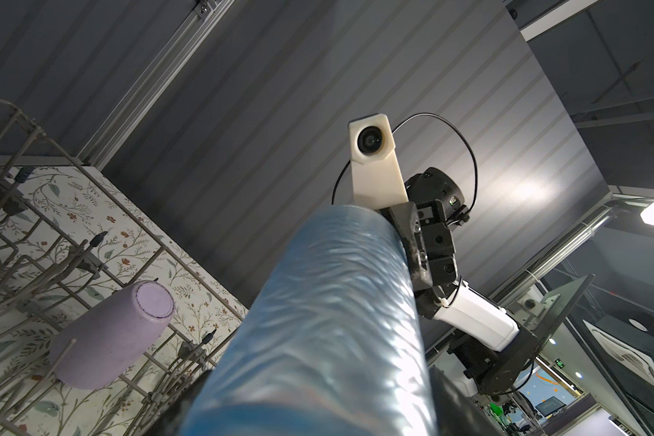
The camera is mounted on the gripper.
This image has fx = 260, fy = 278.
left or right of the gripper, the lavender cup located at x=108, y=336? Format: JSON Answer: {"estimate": "left"}
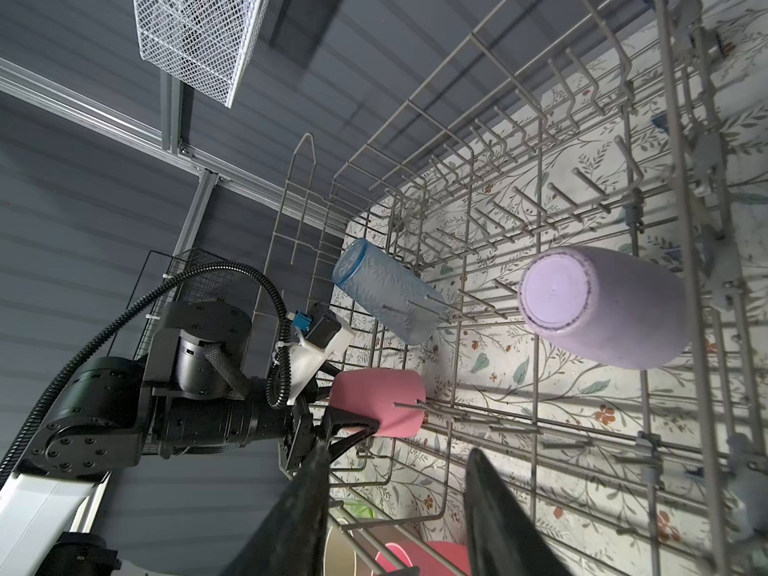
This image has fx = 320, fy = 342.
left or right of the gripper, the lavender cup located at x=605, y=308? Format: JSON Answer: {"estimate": "right"}
